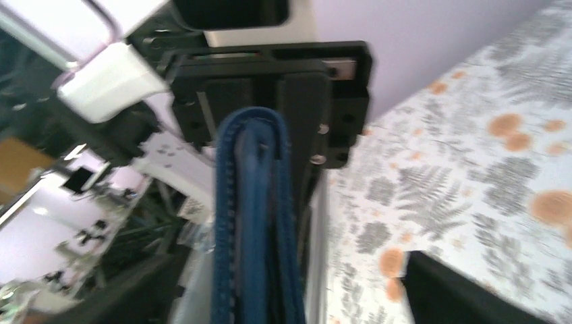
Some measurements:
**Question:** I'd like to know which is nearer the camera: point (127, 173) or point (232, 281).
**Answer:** Point (232, 281).

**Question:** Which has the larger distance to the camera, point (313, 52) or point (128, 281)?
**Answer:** Point (313, 52).

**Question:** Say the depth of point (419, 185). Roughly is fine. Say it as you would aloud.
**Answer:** Forty-five centimetres.

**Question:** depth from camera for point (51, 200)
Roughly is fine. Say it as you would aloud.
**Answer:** Three hundred sixteen centimetres.

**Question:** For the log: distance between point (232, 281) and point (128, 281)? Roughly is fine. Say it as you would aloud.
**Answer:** Four centimetres.

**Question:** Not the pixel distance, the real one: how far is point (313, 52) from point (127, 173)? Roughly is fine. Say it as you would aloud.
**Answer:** Four hundred thirteen centimetres.

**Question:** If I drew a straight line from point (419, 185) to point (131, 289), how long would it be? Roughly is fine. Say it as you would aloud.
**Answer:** Forty-six centimetres.

